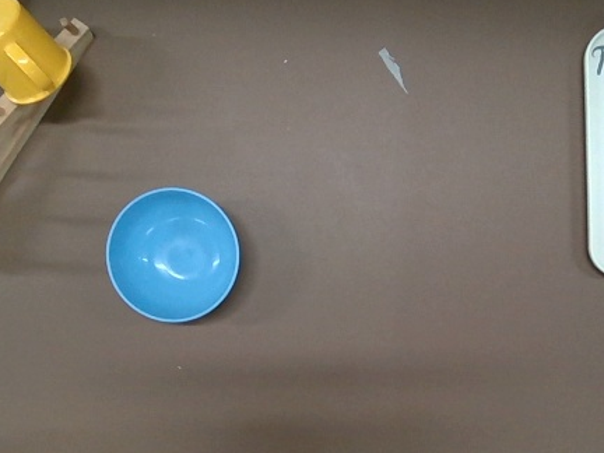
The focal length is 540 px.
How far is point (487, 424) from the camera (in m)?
0.58
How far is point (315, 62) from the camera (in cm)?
57.3
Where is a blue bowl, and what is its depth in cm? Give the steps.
Pixel: (171, 253)
Edge pixels: (172, 188), (172, 322)
Size in the image = 322 - 188 = 134 px
True size ~ 13.7 cm
Distance = focal length * true size / size in the image = 540 * 13.7 / 134 = 55.2 cm
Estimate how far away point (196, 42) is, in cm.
57.5
